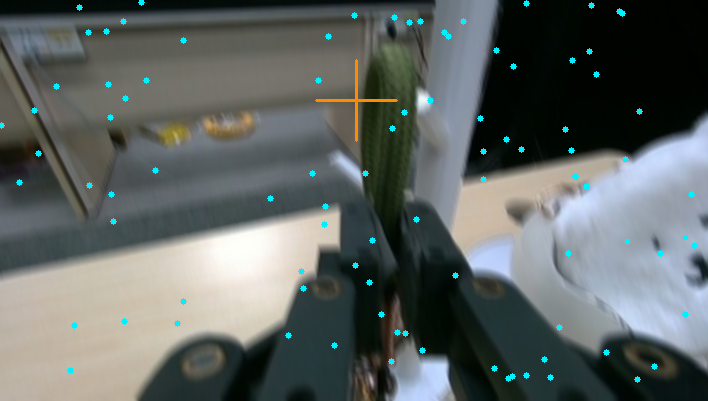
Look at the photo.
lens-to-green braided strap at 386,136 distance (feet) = 0.3
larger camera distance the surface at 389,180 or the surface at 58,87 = surface at 58,87
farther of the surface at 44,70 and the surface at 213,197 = surface at 213,197
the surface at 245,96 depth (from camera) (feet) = 4.7
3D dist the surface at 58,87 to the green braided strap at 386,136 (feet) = 4.8
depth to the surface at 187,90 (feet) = 4.3
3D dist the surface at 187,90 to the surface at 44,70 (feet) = 1.3
